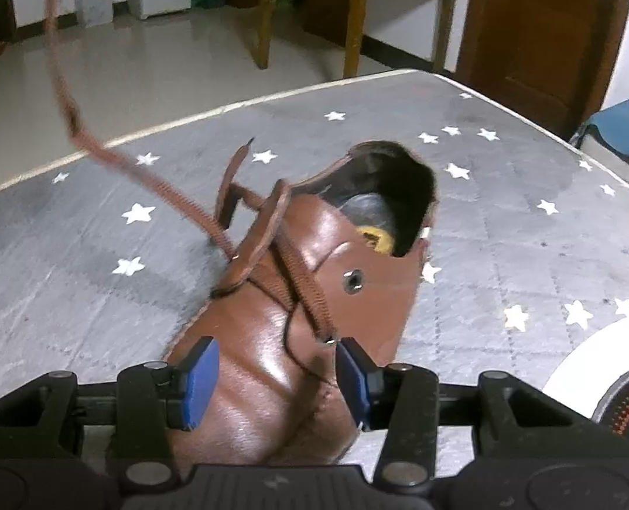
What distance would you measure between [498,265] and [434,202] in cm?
11.0

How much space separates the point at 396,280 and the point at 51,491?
0.183 meters

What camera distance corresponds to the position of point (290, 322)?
17.8 centimetres

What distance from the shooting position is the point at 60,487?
4.6 centimetres

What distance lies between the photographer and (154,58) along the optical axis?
2459mm

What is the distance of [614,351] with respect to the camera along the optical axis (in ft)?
0.858

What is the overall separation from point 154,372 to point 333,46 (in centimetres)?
305.3

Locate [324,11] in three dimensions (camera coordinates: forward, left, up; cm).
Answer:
(279.5, -10.1, 176.4)

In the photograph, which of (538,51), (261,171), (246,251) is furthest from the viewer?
(538,51)

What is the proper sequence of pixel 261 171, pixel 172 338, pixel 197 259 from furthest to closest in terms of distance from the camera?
pixel 261 171
pixel 197 259
pixel 172 338

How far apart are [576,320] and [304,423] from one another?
0.746 feet

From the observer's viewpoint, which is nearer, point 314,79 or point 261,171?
point 261,171

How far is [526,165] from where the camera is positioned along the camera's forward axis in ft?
1.441

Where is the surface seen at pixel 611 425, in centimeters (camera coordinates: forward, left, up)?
(21.9, -19.7, -11.2)

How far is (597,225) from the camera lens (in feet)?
1.219

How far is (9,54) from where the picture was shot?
2672 millimetres

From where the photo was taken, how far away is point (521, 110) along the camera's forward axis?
2.196m

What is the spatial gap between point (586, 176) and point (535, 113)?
2050 mm

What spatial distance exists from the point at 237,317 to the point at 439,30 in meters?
2.472

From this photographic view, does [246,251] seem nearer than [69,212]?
Yes

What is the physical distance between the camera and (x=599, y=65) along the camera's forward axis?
1.547 meters

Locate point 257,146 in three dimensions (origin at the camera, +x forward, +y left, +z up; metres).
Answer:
(0.413, 0.055, 0.106)
